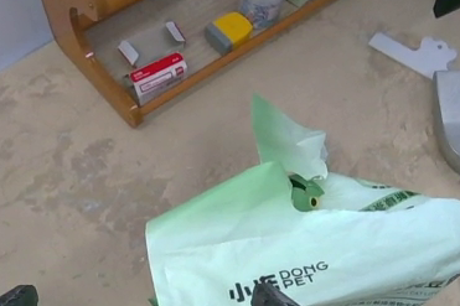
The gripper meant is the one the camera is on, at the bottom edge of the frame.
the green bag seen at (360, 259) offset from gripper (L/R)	right 0.134 metres
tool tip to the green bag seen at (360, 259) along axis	0.109 metres
